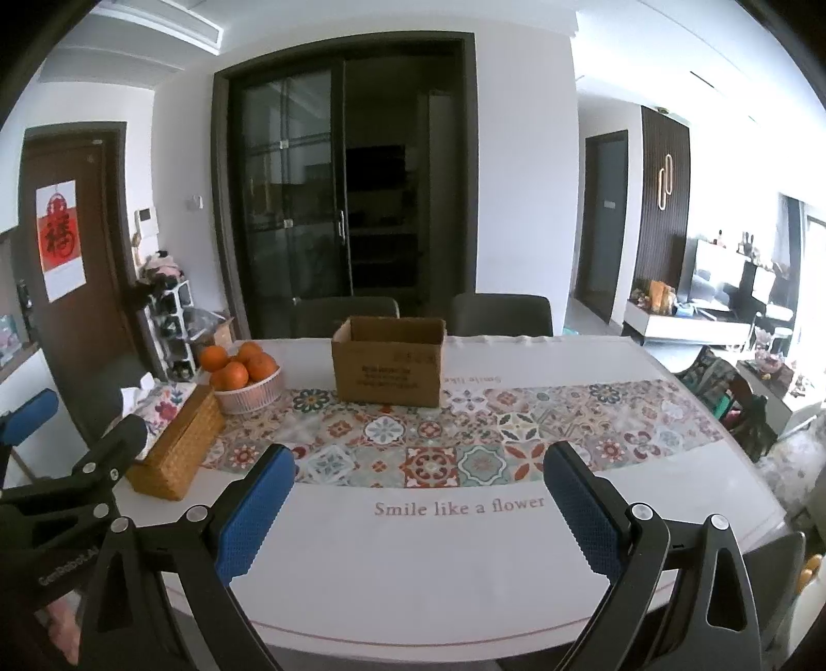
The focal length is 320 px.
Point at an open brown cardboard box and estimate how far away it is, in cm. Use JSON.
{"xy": [388, 367], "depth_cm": 66.0}
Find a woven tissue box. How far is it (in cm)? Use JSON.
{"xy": [173, 444], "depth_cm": 44.0}
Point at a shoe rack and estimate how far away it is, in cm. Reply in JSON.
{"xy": [170, 330], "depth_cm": 166.8}
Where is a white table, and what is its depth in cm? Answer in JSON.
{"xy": [413, 567], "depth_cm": 37.4}
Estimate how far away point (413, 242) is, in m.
1.90
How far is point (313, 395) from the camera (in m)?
0.74
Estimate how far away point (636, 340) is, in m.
2.47
